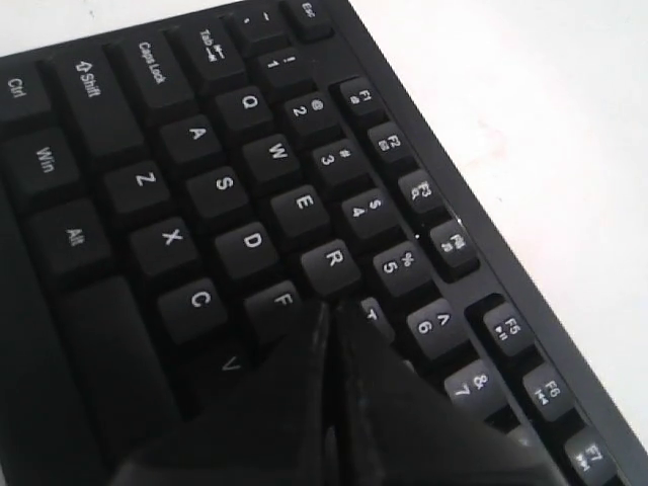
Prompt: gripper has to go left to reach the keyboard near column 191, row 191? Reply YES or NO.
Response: YES.

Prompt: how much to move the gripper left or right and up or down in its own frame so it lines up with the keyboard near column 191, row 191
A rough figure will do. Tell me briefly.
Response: Go 4 centimeters to the left and 3 centimeters up.

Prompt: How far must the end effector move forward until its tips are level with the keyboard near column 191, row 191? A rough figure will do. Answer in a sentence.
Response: Depth-wise, along the approach, the keyboard near column 191, row 191 lies in front of the fingers by 3 centimeters.

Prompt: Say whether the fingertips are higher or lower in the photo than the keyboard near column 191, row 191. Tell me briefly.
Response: In the photo, the fingertips appear lower than the keyboard near column 191, row 191.

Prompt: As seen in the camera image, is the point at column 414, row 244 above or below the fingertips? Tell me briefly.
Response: The point at column 414, row 244 appears above the fingertips in the camera image.

